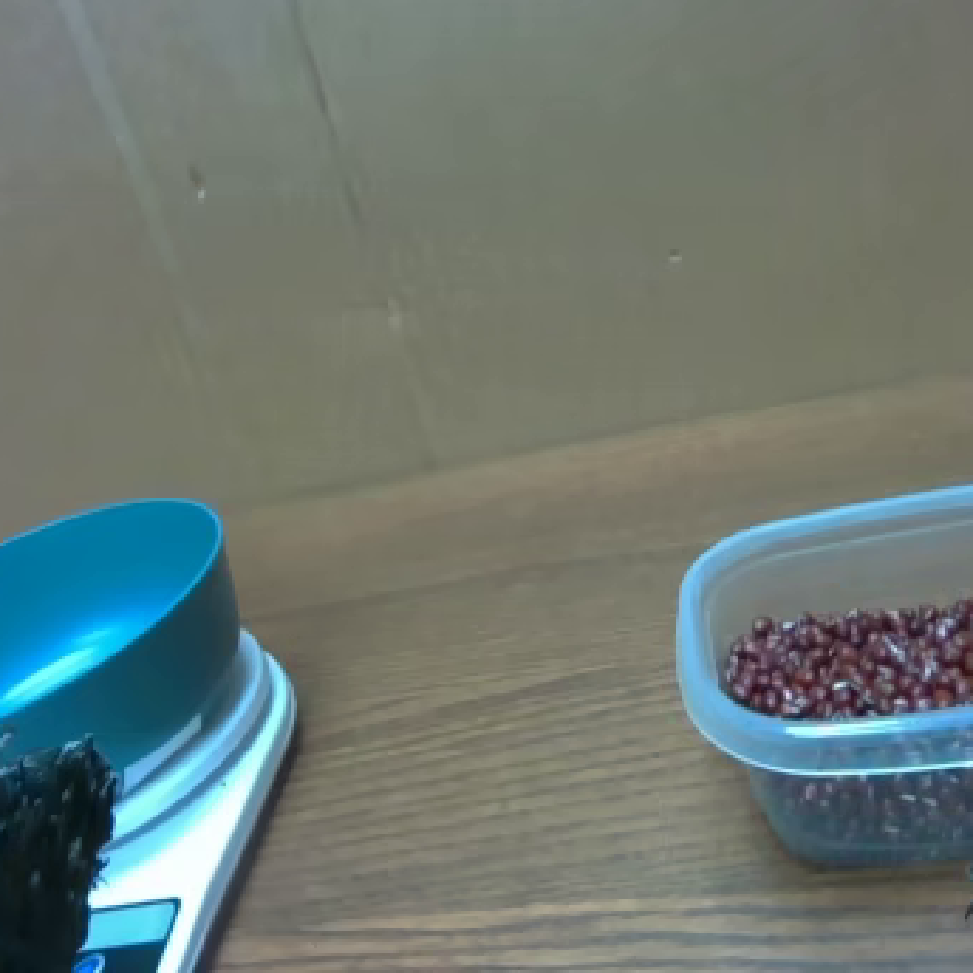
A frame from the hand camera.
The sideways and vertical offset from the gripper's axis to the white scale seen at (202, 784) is 5.6 inches left and 7.6 inches down.
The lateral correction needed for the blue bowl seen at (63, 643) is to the left.
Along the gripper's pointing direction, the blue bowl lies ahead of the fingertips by 11.2 inches.
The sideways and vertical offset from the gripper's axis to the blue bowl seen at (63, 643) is 9.4 inches left and 7.4 inches down.
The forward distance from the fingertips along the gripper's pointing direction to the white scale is 7.9 inches.
